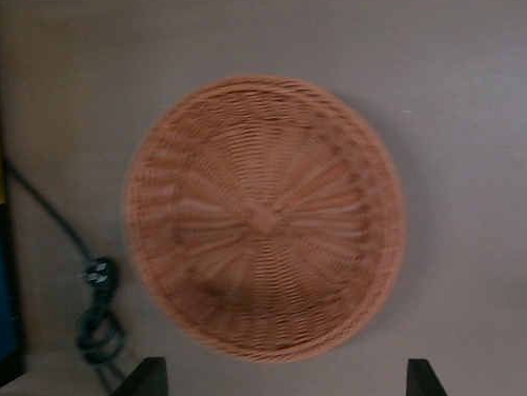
How far sideways must you move the gripper to be aligned with the basket near (265,202), in meters? Answer in JSON. Use signs: + is right.
Answer: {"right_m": -0.047}
How far forward until the jaws are level with the basket near (265,202), in meters? Answer in JSON.
Answer: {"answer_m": 0.297}
by how far is the basket near (265,202) above or below the gripper axis in the wrist cam image
Give it in meters. Answer in JSON. Use signs: + is up.
Answer: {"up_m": 0.038}
